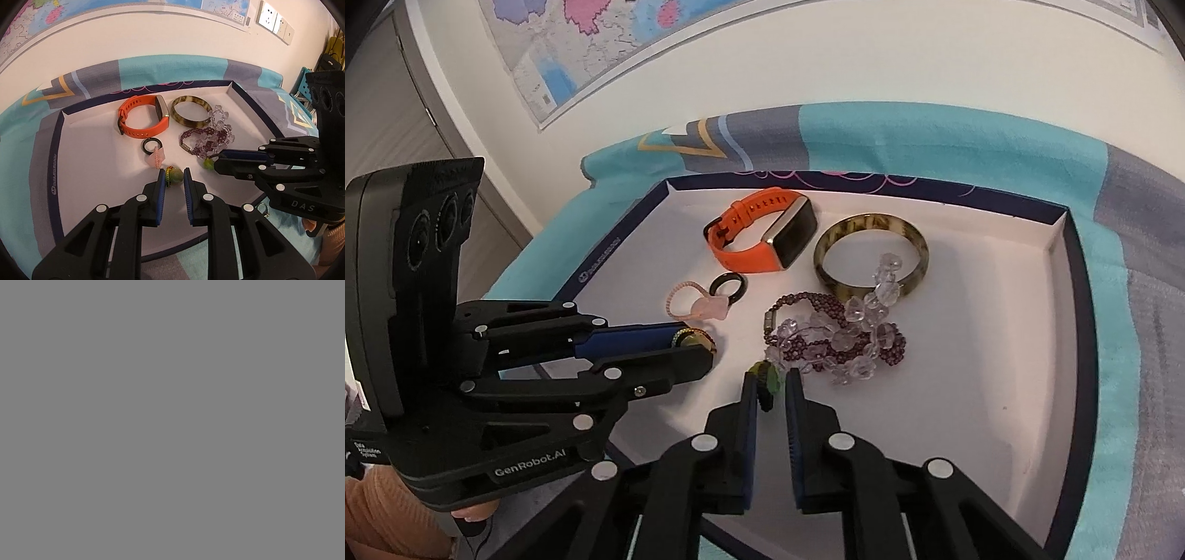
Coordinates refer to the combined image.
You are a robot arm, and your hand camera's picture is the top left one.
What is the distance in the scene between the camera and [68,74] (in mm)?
164

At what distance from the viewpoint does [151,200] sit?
78mm

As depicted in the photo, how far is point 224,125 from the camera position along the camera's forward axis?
0.554 feet

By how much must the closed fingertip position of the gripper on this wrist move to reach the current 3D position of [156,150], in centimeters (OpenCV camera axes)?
(-1.8, -2.2, 0.6)

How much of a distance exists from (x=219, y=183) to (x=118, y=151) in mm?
116

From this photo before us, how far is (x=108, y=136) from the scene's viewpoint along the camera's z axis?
0.15 m

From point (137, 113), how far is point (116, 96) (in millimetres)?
37

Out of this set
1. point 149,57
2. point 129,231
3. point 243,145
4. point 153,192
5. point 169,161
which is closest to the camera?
point 129,231

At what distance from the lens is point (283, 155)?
0.10 metres

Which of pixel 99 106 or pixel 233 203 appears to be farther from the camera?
pixel 99 106

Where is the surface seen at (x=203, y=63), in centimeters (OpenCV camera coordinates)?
(6.5, -16.6, 25.5)

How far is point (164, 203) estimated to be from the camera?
0.377 feet

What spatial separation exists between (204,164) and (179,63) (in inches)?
8.11

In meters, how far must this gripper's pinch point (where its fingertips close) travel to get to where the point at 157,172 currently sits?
0.02

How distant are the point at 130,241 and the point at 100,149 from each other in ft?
0.39

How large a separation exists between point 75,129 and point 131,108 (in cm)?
8.8

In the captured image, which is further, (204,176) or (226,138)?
(226,138)

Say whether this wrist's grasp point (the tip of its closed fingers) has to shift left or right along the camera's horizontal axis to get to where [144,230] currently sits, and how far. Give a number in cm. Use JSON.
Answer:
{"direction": "left", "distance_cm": 2.5}

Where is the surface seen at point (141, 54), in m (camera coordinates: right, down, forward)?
(-0.061, -0.163, 0.214)

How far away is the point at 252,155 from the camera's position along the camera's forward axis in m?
0.11

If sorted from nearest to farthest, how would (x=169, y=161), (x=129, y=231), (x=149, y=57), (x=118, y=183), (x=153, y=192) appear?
(x=129, y=231) < (x=153, y=192) < (x=118, y=183) < (x=169, y=161) < (x=149, y=57)

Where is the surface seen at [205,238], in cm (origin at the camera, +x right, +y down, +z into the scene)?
(2.4, 7.5, 7.6)

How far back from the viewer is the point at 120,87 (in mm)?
229

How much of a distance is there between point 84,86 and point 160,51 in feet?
0.54

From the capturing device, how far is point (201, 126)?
0.561 feet

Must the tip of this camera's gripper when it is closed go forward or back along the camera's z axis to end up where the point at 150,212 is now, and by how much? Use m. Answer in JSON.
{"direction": "back", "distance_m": 0.061}

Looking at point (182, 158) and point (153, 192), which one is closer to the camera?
point (153, 192)
